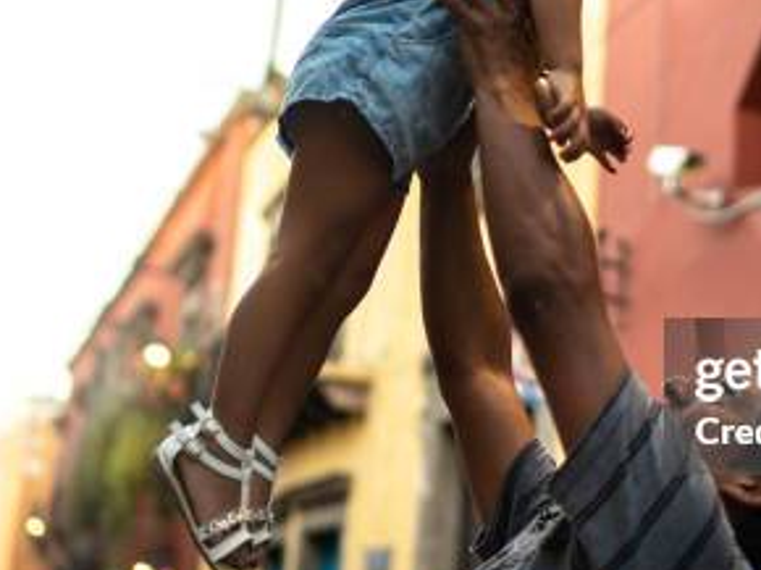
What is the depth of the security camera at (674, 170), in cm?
757.8
